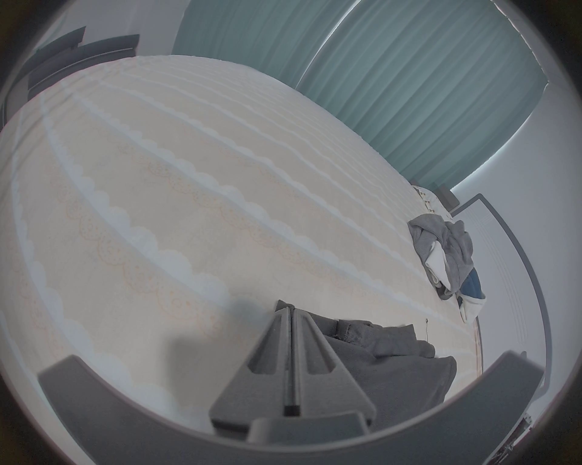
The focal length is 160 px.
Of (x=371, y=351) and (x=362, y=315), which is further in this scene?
(x=362, y=315)

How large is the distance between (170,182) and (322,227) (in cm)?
15.9

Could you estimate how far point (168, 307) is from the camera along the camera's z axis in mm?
73

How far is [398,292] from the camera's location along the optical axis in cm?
19.2

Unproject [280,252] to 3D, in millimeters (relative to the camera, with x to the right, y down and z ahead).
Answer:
(-7, 17, 132)

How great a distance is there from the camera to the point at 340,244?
0.580 ft

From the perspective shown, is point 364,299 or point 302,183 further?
point 302,183

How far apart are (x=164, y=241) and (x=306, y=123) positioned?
458 mm

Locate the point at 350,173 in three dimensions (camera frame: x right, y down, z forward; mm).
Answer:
(136, -135, 328)

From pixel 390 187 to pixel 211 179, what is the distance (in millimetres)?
582

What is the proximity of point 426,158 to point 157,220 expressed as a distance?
5.781 ft

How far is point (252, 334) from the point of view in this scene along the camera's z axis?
89 mm

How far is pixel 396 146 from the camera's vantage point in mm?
1093

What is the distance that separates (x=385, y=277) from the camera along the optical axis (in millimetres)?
191

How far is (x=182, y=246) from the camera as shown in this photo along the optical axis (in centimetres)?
9.5

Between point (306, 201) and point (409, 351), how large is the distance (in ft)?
0.704

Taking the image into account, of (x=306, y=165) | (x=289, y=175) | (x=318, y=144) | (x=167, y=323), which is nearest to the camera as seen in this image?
(x=167, y=323)

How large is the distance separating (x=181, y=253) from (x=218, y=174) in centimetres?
8.7

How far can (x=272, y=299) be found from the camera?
10.8 cm

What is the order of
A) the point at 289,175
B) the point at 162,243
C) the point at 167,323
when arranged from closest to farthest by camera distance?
the point at 167,323
the point at 162,243
the point at 289,175

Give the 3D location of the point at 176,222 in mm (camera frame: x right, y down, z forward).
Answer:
(-82, -7, 100)

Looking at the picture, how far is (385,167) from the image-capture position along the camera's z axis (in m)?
0.718

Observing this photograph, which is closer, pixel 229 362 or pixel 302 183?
pixel 229 362
